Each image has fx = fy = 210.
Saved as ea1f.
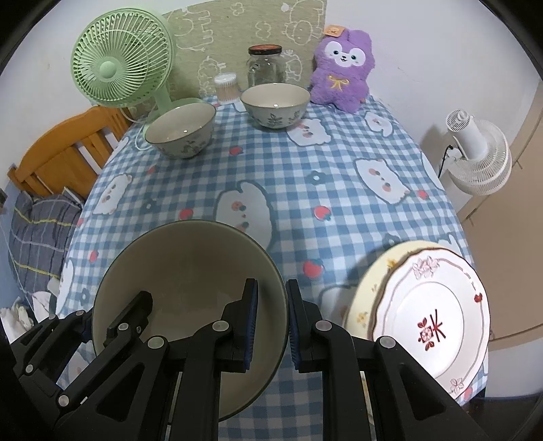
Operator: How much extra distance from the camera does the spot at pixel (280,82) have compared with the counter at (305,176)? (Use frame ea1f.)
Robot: 76 millimetres
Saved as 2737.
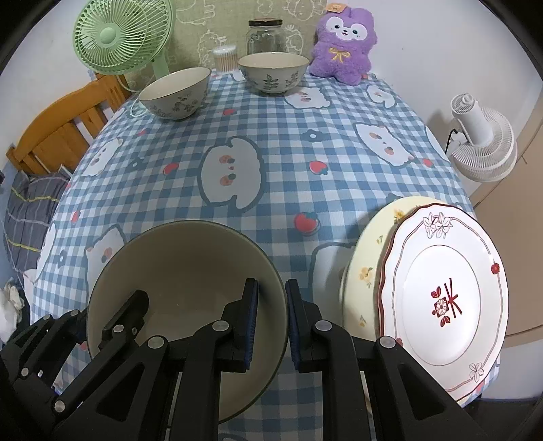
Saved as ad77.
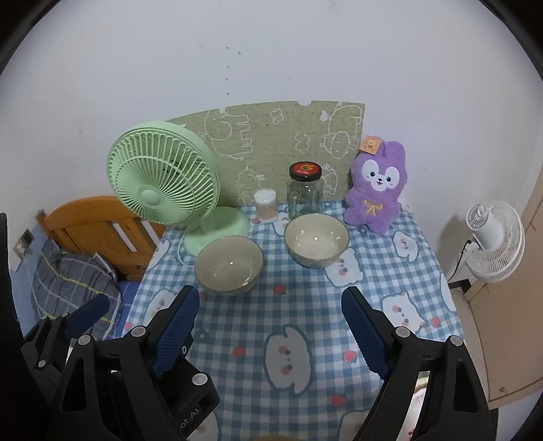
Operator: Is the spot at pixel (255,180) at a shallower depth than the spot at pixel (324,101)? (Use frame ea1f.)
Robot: yep
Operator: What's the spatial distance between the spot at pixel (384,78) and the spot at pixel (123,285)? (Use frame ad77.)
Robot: 1174 millimetres
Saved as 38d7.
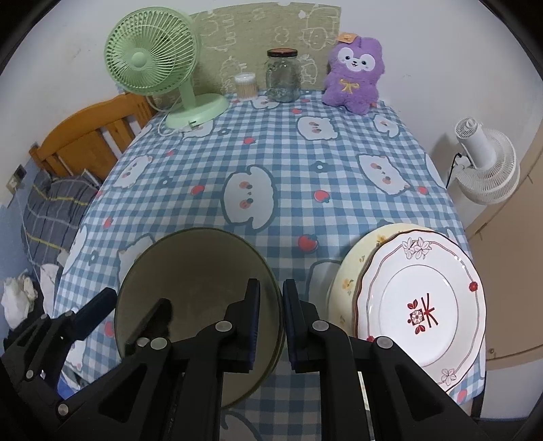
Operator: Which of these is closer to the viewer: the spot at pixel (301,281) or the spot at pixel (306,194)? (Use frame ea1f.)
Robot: the spot at pixel (301,281)
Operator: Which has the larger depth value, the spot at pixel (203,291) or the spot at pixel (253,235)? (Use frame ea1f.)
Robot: the spot at pixel (253,235)
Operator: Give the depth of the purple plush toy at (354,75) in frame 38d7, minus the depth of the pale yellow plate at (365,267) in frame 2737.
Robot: 206 millimetres
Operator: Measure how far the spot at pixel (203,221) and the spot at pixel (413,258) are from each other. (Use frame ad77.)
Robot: 493 millimetres
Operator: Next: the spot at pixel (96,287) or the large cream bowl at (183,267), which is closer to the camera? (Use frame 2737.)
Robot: the spot at pixel (96,287)
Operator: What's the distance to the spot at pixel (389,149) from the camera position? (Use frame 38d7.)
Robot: 341 millimetres
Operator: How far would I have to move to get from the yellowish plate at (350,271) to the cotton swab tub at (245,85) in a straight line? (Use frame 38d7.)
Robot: 480 millimetres
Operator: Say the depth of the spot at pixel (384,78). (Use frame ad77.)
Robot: 312 millimetres
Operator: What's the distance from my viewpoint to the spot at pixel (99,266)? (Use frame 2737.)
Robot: 182 millimetres
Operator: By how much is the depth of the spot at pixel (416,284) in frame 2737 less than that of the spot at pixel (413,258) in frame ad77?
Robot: 249 millimetres
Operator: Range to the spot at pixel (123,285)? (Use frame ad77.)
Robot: 762 millimetres
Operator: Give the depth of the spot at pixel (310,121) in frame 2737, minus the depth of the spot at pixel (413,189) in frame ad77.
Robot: -231 millimetres
